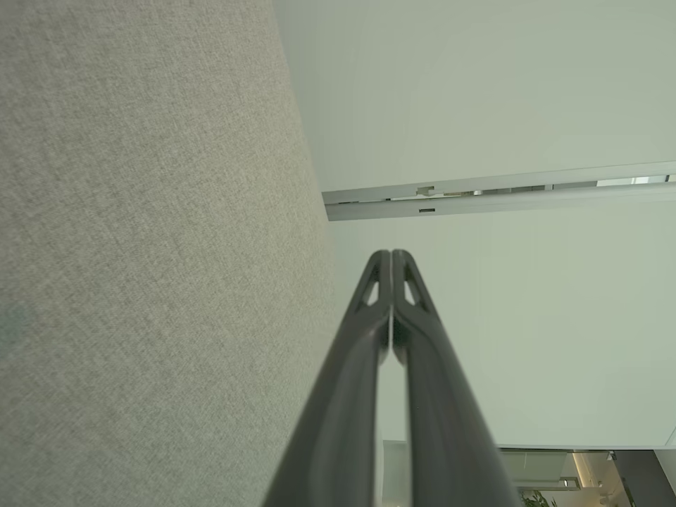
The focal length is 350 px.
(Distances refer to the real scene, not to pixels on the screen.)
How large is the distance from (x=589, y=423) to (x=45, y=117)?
137.1 centimetres

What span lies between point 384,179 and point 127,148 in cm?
57.9

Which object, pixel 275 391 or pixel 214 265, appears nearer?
pixel 214 265

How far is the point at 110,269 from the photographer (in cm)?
16.9

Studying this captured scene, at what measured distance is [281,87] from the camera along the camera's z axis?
351 mm

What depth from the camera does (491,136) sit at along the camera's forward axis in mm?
621

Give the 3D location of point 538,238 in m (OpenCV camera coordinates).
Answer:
(0.451, -0.034, 0.712)

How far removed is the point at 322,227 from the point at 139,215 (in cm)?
26.0

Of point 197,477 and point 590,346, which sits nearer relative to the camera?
point 197,477

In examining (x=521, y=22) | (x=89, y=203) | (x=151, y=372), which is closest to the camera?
(x=89, y=203)

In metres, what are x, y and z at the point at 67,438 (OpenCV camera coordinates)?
(-0.110, 0.076, 0.150)

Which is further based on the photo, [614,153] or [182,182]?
[614,153]

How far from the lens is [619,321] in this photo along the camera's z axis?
775mm

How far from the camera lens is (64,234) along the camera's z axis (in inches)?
5.91

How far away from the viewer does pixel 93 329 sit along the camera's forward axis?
161 mm

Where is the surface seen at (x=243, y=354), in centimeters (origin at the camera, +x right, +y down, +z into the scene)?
(-6.6, 7.3, 26.0)

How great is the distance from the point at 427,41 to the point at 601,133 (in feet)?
1.229

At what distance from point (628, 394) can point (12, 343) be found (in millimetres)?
1296

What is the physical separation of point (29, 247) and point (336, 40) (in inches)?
23.30

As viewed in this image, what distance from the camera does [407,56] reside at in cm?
57.7

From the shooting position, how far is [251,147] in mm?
284

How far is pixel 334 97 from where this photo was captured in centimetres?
63.9

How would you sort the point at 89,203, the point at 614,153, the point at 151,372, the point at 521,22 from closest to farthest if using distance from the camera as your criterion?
the point at 89,203, the point at 151,372, the point at 521,22, the point at 614,153
